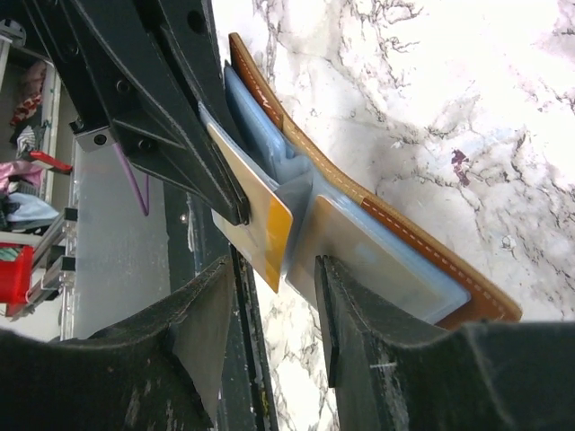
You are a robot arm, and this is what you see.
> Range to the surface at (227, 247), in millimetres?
384 mm
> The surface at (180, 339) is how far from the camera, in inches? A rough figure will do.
3 in
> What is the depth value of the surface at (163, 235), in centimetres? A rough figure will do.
48 cm
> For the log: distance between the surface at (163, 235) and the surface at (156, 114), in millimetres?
353 mm
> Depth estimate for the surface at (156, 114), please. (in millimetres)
156 mm
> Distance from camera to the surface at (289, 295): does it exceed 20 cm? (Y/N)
Y
